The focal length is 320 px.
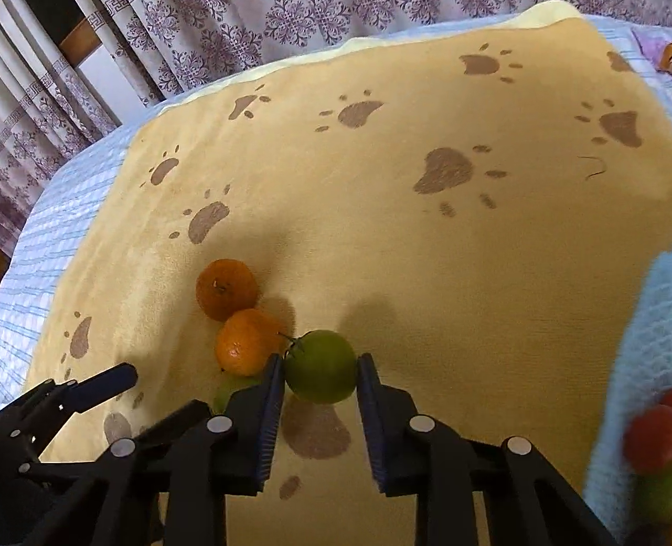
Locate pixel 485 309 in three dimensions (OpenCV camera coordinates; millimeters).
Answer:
(70, 17, 138)

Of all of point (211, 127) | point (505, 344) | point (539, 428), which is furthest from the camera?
point (211, 127)

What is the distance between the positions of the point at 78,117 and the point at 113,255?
899 mm

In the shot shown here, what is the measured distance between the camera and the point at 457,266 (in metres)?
0.155

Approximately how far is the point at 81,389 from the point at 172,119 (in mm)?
395

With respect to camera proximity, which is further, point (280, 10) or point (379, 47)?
point (280, 10)

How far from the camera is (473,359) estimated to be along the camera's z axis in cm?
13.0

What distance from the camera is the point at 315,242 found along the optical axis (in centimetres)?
19.9

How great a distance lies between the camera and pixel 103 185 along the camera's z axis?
1.359 feet

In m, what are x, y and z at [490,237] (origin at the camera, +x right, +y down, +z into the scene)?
(0.081, -0.019, 0.155)

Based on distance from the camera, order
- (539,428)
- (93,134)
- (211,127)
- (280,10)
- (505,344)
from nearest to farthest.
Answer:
(539,428) < (505,344) < (211,127) < (280,10) < (93,134)

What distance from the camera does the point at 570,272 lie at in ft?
0.422

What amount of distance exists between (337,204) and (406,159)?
2.27 inches

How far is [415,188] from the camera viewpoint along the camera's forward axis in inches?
7.50

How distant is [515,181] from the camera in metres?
0.166

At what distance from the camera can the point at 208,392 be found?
17.0 cm

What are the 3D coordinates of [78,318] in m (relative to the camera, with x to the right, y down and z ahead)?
(-0.259, 0.044, 0.246)

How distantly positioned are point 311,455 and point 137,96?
88.2 cm

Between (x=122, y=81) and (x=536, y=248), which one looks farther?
(x=122, y=81)

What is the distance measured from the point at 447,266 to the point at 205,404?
0.454 feet

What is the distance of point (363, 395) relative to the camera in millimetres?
100

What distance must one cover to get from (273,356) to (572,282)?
0.463 ft

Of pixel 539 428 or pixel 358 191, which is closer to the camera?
pixel 539 428
